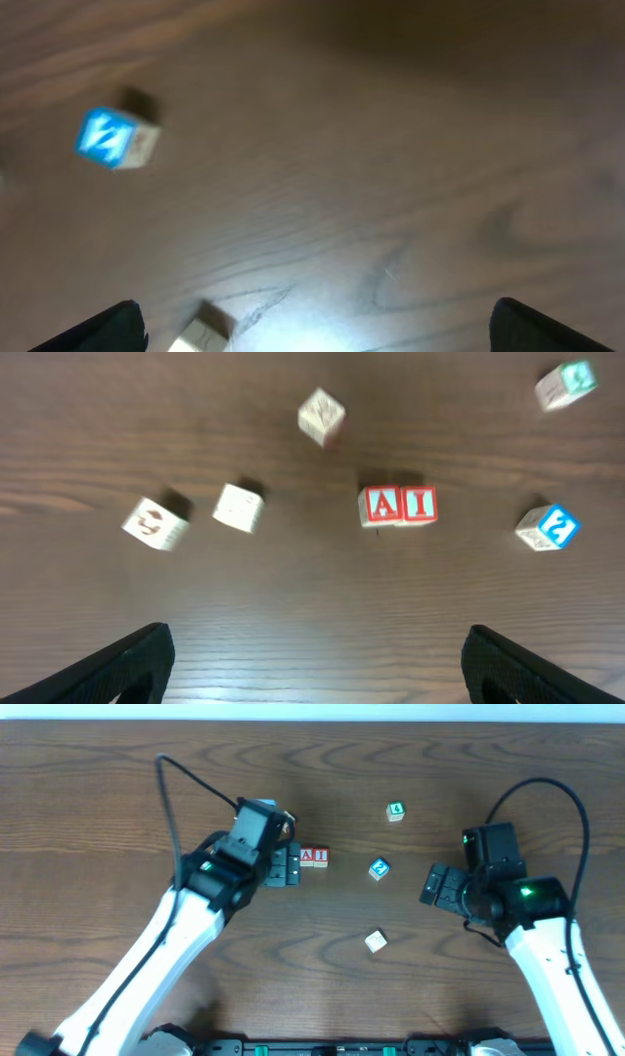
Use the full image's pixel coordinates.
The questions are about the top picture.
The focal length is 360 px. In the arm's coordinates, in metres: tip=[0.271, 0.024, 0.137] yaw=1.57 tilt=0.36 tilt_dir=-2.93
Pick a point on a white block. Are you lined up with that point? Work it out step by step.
White block: at (193, 351)
Where the gripper would land: (331, 231)
Offset right in the image ~ -0.088 m
Offset up in the image ~ -0.077 m
Image right, in the arm's axes = (cos(yaw), sin(yaw)) = (cos(1.57), sin(1.57)) = (0.001, 1.000)
Image up, in the arm's axes = (-sin(yaw), cos(yaw)) = (-1.000, 0.001)
Move = offset right * image right + offset up * image up = -0.088 * (0.001, 1.000) + (-0.077) * (-1.000, 0.001) = (0.077, -0.088) m
New position = tip + move = (0.271, 0.024) + (0.077, -0.088) = (0.348, -0.064) m
Length of the move = sqrt(0.077**2 + (-0.088)**2) = 0.117 m
Lined up (within 0.02 m)? 0.117 >= 0.02, so no
